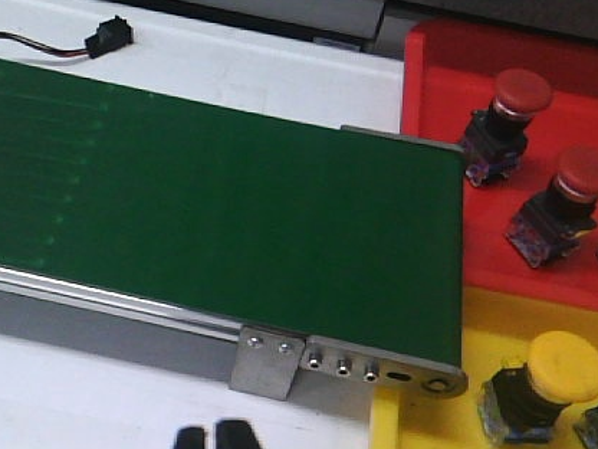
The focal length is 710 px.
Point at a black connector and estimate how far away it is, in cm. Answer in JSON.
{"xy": [115, 35], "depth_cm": 55.8}
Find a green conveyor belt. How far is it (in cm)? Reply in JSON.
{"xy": [291, 226], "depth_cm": 38.7}
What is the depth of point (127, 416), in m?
0.39
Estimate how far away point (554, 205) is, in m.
0.43
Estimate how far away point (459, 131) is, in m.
0.54
